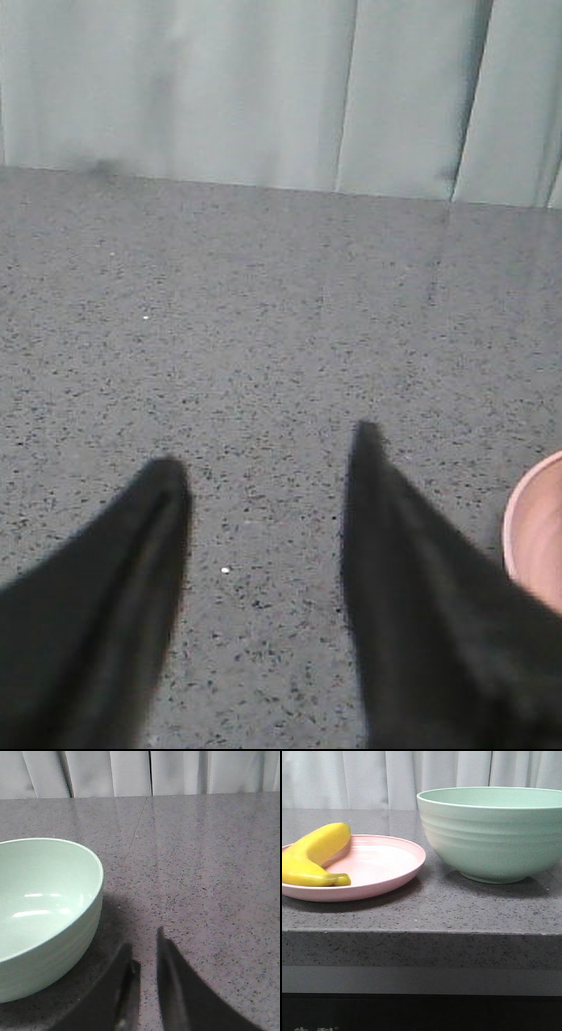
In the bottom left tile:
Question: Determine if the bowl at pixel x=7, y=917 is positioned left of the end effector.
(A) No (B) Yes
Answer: B

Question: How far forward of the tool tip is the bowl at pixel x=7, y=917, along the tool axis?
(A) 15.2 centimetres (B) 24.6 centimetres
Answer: B

